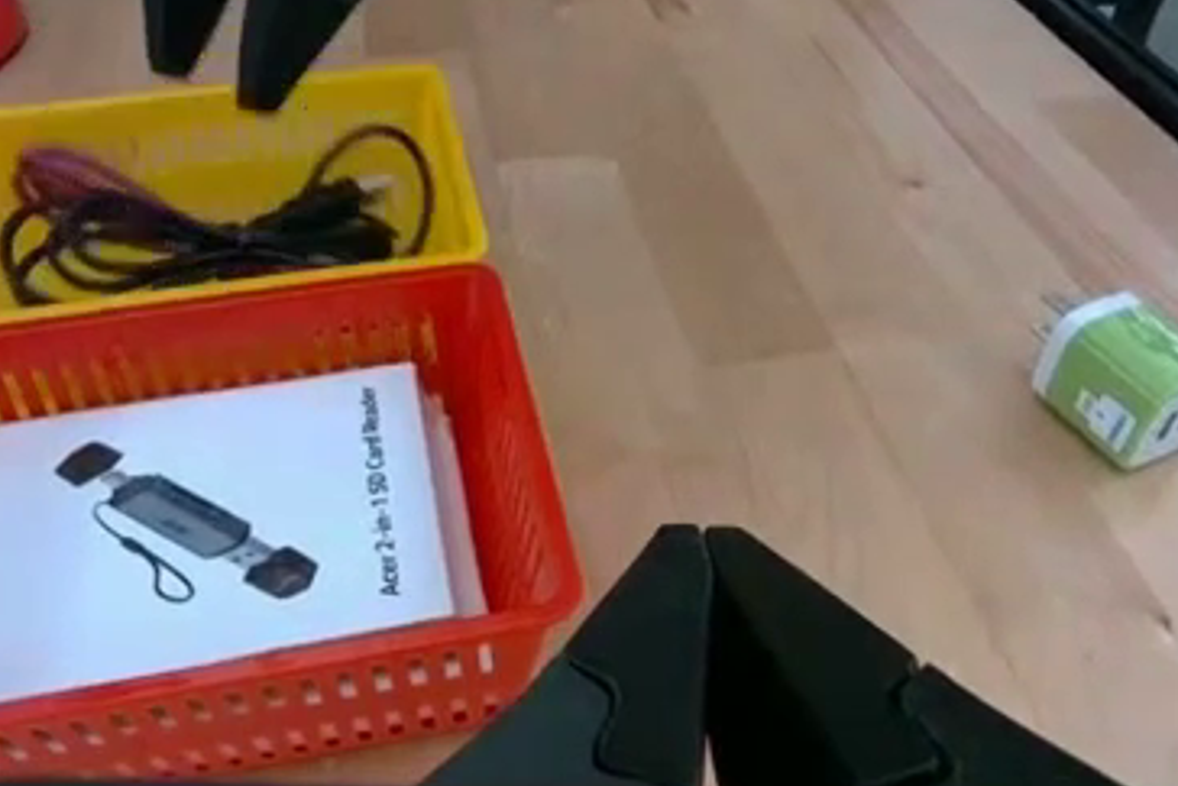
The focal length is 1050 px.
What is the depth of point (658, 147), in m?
0.425
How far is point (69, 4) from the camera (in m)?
0.526
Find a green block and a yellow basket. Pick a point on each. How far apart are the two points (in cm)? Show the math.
Green block: pixel (1131, 380), depth ~ 28.5 cm
Yellow basket: pixel (218, 156), depth ~ 35.3 cm
Offset across the image ~ 28.3 cm
Depth offset = 35.3 - 28.5 = 6.8 cm
Straight-line distance = sqrt(offset across the image**2 + depth offset**2) = sqrt(28.3**2 + 6.8**2) = 29.1 cm
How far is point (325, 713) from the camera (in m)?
0.210
